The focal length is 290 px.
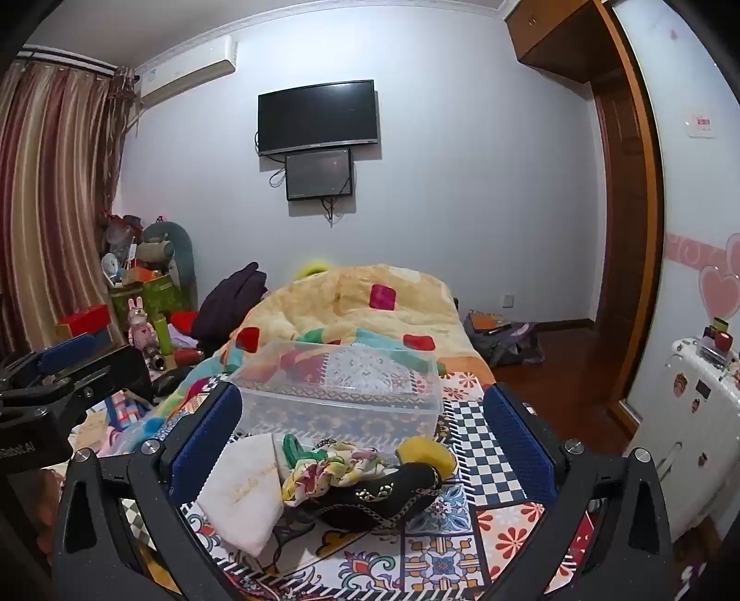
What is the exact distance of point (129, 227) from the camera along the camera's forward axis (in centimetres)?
151.9

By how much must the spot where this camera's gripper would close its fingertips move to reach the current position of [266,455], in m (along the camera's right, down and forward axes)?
(-0.076, 0.079, 0.064)

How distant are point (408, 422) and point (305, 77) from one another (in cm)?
197.2

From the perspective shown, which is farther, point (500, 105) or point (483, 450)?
point (500, 105)

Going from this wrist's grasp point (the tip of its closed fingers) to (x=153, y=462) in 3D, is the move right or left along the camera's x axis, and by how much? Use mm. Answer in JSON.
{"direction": "left", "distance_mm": 57}

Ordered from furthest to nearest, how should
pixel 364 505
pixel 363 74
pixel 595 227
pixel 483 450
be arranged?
pixel 595 227 > pixel 363 74 > pixel 483 450 > pixel 364 505

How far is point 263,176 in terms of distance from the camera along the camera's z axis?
159.4 cm

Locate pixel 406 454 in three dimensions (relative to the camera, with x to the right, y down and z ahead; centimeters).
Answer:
(4.0, 13.6, 23.7)

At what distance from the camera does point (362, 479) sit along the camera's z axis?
0.167 metres

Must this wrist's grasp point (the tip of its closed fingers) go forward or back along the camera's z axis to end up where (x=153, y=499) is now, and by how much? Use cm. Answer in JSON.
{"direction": "back", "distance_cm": 8.9}

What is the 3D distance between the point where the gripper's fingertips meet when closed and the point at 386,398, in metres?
0.312

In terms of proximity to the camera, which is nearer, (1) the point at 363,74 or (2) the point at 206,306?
(2) the point at 206,306

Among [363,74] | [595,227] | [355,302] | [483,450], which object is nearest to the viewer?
[483,450]

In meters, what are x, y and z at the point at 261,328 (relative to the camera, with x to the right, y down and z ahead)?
(-0.318, 0.067, 0.867)

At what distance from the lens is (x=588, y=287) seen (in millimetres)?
1728

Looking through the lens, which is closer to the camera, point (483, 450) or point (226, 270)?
point (483, 450)

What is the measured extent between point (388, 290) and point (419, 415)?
0.703 m

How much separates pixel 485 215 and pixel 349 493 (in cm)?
180.0

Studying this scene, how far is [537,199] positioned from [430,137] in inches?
32.28

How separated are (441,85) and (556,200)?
108.8 cm

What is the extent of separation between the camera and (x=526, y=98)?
51.96 inches

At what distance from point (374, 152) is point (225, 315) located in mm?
1249

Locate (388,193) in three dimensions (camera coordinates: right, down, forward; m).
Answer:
(0.157, -0.677, 1.610)

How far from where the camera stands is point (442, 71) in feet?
4.319

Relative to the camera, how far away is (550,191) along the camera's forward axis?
152.7 centimetres

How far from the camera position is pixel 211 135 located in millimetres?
1491

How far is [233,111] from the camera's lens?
56.73 inches
